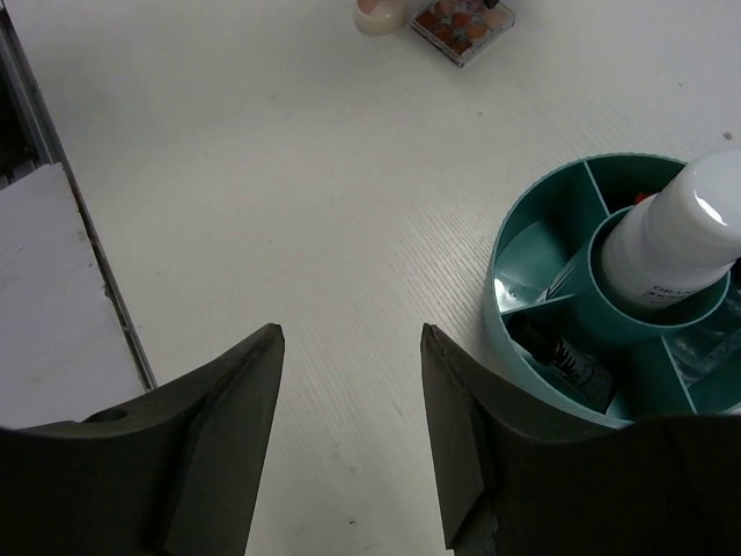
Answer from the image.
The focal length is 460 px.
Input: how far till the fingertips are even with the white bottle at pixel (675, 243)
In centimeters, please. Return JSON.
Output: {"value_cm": 3.5}
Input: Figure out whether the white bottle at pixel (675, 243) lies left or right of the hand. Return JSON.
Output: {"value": "right"}
